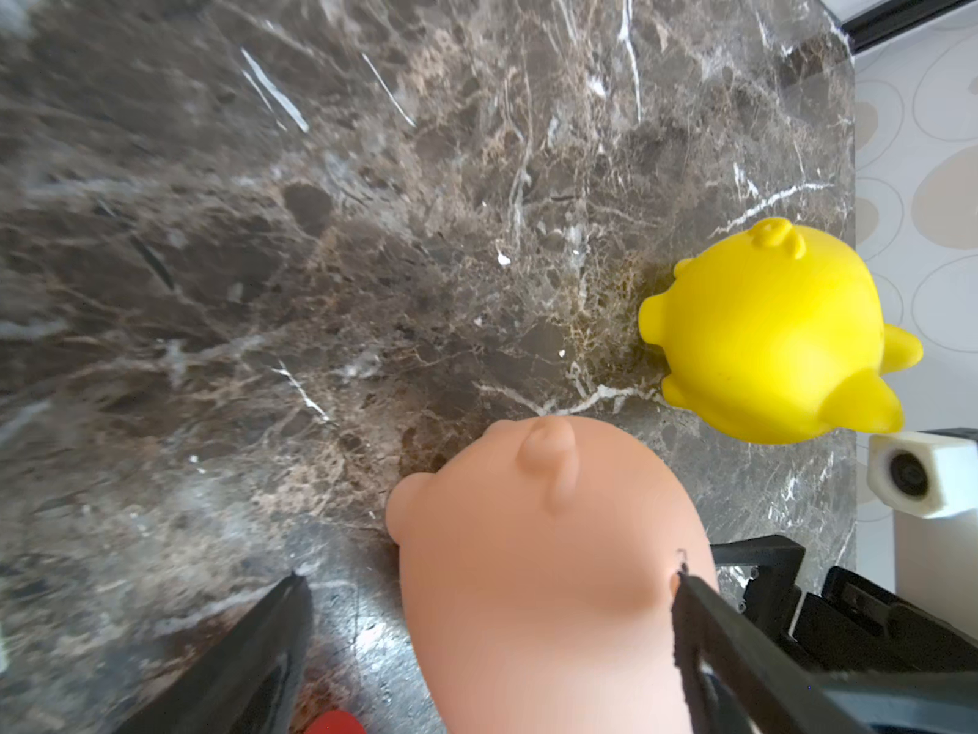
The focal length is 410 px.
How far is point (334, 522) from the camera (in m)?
0.153
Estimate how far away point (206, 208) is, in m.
0.128
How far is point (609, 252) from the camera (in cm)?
23.8
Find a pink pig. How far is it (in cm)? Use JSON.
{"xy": [522, 574], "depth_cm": 11.2}
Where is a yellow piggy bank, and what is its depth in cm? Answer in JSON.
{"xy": [779, 345], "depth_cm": 19.8}
